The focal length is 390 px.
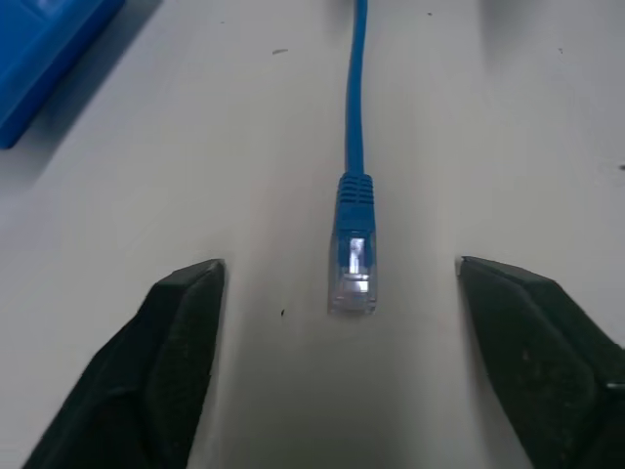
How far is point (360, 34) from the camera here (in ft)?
0.490

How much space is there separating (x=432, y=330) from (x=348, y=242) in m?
0.031

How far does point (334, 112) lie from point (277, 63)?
3.5 cm

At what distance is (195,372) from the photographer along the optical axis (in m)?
0.082

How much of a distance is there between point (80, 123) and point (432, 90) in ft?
0.428

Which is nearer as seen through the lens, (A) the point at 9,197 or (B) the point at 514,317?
(B) the point at 514,317

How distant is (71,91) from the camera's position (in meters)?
0.153

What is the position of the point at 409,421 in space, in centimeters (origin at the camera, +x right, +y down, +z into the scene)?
(2.2, 4.3, 8.8)

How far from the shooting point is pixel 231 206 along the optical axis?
0.119m

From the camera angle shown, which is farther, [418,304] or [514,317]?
[418,304]

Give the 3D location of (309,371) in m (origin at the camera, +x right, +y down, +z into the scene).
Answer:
(-0.001, 0.033, 0.094)

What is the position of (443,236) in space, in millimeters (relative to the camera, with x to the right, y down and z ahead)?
(37, 0, 108)

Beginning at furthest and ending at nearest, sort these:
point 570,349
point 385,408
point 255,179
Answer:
point 255,179
point 385,408
point 570,349

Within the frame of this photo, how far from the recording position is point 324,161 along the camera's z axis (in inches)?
4.81

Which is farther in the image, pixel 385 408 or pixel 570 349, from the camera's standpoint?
pixel 385 408

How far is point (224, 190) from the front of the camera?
12.2 centimetres

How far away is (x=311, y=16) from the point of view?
15.8 centimetres

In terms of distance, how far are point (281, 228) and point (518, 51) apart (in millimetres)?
110

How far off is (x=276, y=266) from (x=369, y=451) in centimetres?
5.1

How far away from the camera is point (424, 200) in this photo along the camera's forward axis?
0.113 meters

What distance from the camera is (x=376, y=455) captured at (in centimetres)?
8.6

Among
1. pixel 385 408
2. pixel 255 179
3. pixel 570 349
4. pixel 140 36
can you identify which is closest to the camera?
pixel 570 349

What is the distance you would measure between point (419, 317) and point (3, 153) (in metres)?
0.157
